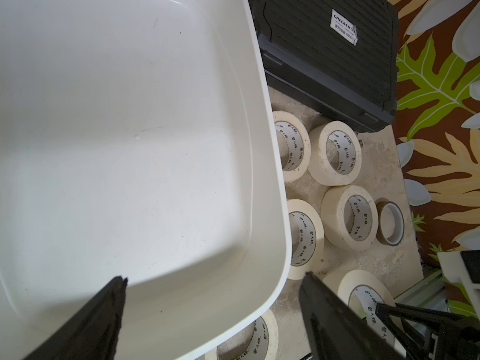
How much should the hand move up or down, in its own frame, to line up with the black case at (x=340, y=76) (mm)? Reply in plain English.
Answer:
In gripper coordinates, the vertical delta from the gripper's pointing axis to the black case at (x=340, y=76) is 61 mm up.
if the hand moves 200 mm straight ahead, does it still fall short of the black case at (x=340, y=76)
Answer:
yes
Determine the axial distance between the fingertips and the tape roll at (x=336, y=132). Answer in mm. Reply in plain English.
Answer:
Along the gripper's pointing direction, the tape roll at (x=336, y=132) lies ahead of the fingertips by 340 mm.
sideways move needed to align with the black case at (x=340, y=76) (mm)? Reply in plain English.
Answer:
Measured sideways from the fingers, the position of the black case at (x=340, y=76) is 216 mm right.
The tape roll at (x=336, y=132) is on the left or the right of the end effector? Reply in plain English.
Answer:
To bring the tool in line with the tape roll at (x=336, y=132), nudge it right.
